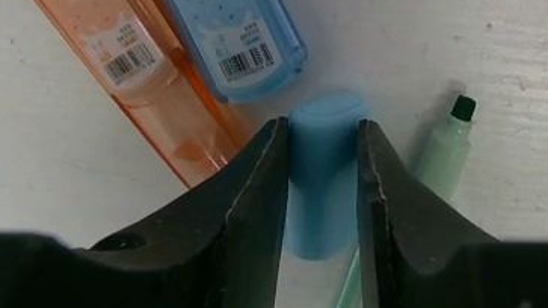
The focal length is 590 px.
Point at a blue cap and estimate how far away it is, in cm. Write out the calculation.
Pixel: (322, 172)
Edge pixels: (323, 261), (330, 92)
Size in the image = sqrt((330 - 323)^2 + (261 - 92)^2) = 169 px
True size: about 4.5 cm
Distance from the camera = focal length * true size / size in the image = 590 * 4.5 / 169 = 15.7 cm
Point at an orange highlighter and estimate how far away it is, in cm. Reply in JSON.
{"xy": [109, 33], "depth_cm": 14.4}
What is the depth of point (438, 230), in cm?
8.2
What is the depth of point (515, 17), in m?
0.149
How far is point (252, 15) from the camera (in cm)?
14.1
